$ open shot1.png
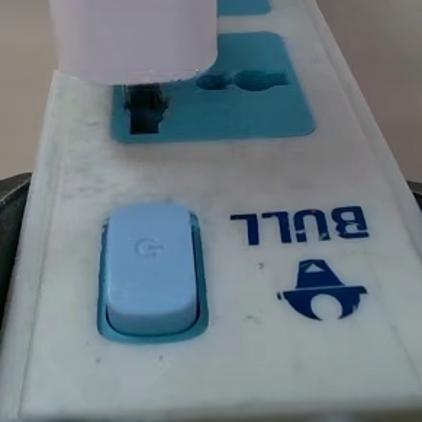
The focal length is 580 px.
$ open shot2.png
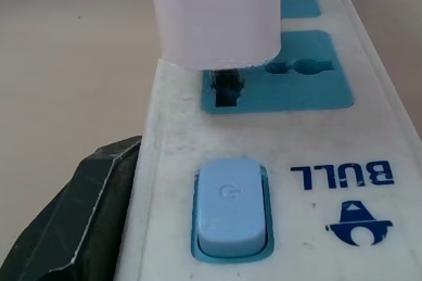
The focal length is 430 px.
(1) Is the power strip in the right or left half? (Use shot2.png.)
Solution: right
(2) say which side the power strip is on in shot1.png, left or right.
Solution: right
